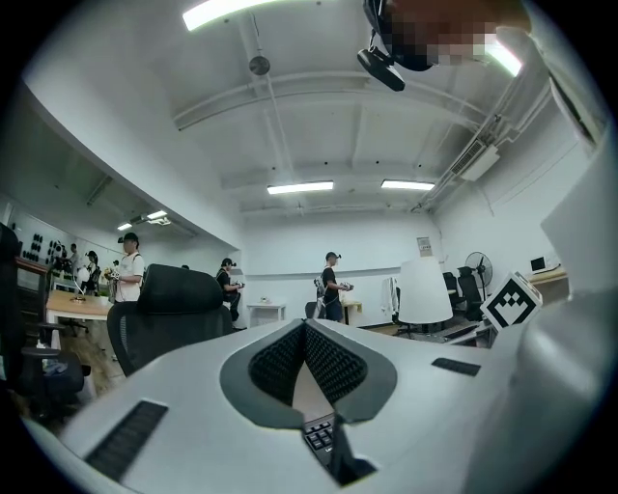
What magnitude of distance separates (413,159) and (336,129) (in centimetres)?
194.8

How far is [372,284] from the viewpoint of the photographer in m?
3.595

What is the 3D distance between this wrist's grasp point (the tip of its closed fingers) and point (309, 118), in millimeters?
2751

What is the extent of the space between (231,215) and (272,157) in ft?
5.836

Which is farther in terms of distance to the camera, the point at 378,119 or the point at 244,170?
the point at 244,170

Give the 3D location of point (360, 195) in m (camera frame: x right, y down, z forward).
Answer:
(1.420, -1.388, 3.660)

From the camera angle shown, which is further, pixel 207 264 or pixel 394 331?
pixel 207 264

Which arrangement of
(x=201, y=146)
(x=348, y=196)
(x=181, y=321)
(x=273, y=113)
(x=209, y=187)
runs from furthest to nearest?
(x=348, y=196) > (x=209, y=187) > (x=201, y=146) > (x=273, y=113) > (x=181, y=321)

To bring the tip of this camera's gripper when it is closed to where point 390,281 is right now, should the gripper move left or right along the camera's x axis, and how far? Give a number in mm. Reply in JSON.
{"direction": "right", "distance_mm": 1485}

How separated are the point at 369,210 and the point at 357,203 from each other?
0.656 meters

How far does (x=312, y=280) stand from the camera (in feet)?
12.319

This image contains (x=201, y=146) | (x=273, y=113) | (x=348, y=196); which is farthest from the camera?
(x=348, y=196)

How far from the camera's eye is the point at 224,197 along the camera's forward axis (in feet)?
10.083

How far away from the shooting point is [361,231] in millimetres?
3908

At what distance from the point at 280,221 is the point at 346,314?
3.034 meters

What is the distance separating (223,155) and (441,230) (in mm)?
6184

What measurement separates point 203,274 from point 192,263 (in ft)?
15.374

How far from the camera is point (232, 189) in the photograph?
2991 mm

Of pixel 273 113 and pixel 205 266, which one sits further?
pixel 205 266

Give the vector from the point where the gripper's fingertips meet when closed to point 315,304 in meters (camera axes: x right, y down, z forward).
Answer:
(0.160, 1.231, 3.000)

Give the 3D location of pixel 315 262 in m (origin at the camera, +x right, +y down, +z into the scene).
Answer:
(0.198, 0.421, 3.783)

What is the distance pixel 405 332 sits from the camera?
7.885 feet

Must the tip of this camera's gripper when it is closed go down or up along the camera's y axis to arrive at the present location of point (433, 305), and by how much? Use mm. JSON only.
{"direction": "down", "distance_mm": 95}

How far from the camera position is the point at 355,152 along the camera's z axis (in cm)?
243.1

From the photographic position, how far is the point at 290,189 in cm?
262.6

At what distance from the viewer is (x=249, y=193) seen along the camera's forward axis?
345.3 cm

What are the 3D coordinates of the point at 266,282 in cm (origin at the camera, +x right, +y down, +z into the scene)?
(-109.9, 95.7, 379.4)
